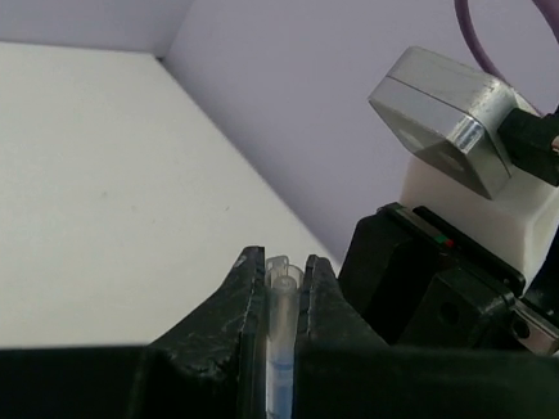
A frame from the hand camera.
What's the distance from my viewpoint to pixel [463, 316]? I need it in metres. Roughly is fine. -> 0.15
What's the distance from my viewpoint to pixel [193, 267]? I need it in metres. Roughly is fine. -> 0.60
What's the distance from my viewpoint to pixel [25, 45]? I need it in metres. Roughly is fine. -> 0.71
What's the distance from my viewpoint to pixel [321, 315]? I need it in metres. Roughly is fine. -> 0.10
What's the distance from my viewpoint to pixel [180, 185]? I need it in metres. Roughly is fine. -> 0.68
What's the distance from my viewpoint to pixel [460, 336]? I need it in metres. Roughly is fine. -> 0.15
